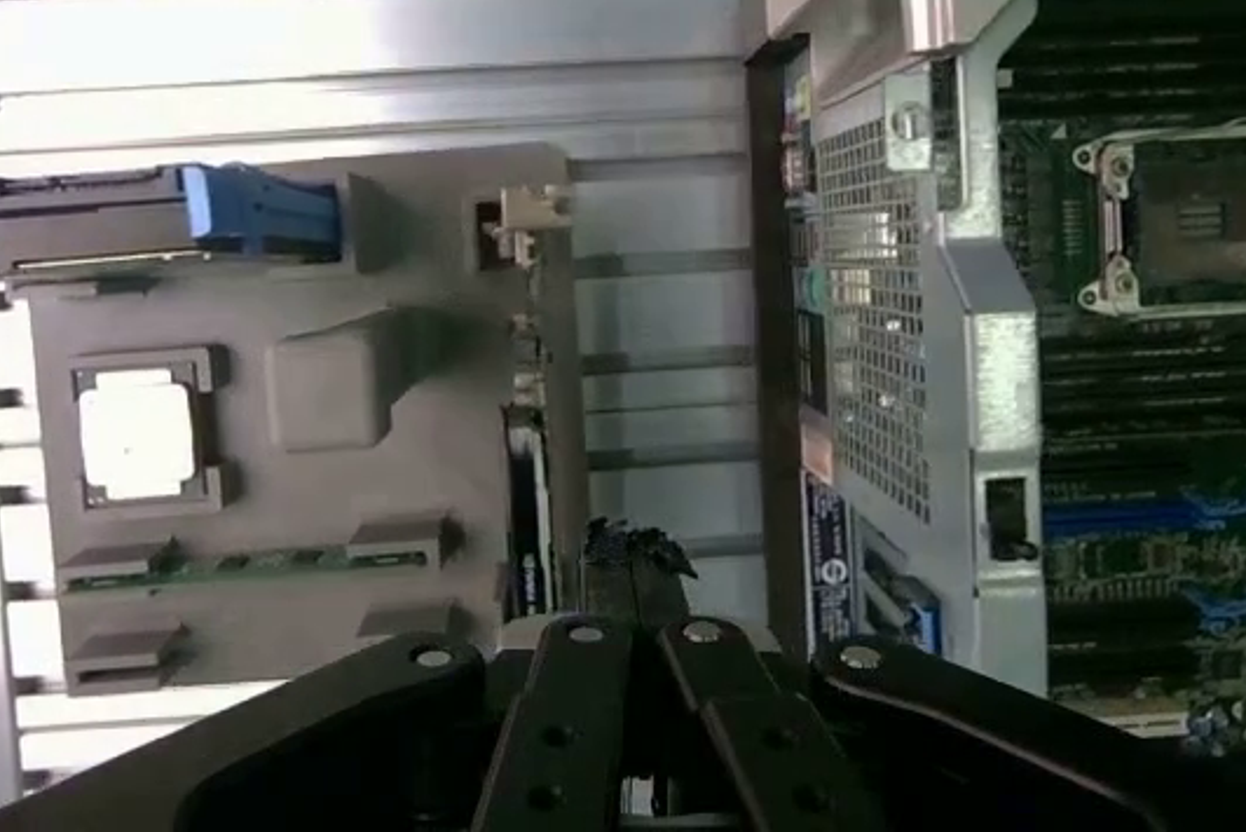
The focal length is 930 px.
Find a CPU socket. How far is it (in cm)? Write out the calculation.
Pixel: (1202, 240)
Opposite edges: (1192, 129), (1198, 314)
Apparent size = sqrt((1198 - 1192)^2 + (314 - 129)^2) = 185 px
Physical size ≈ 7.4 cm
Depth = focal length * physical size / apparent size = 930 * 7.4 / 185 = 37.2 cm
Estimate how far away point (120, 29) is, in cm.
36.9
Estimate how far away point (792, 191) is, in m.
0.35
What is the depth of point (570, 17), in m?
0.37
